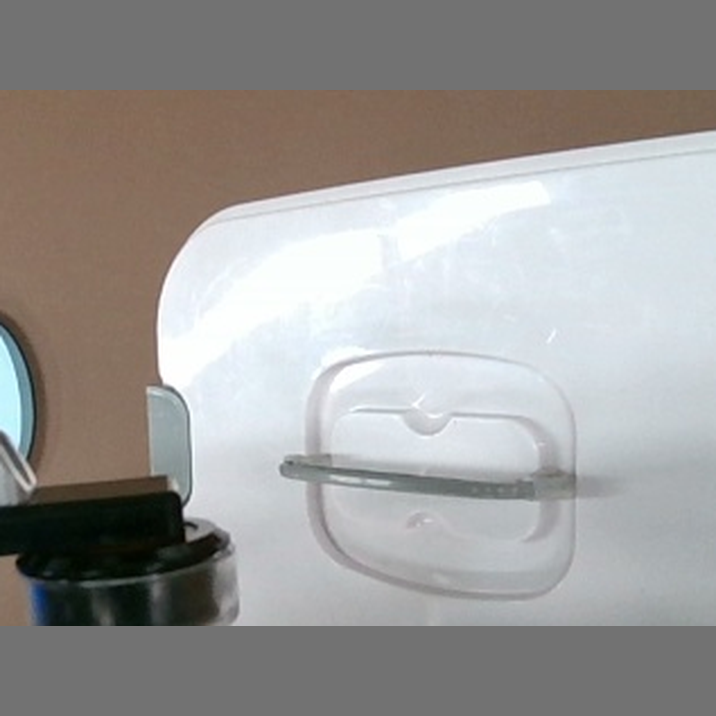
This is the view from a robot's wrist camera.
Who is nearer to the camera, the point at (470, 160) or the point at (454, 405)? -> the point at (454, 405)
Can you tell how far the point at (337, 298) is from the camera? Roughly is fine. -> 374 mm
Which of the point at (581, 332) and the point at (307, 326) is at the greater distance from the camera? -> the point at (307, 326)
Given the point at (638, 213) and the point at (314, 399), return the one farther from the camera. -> the point at (314, 399)
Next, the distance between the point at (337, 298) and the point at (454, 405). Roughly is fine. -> 69 mm
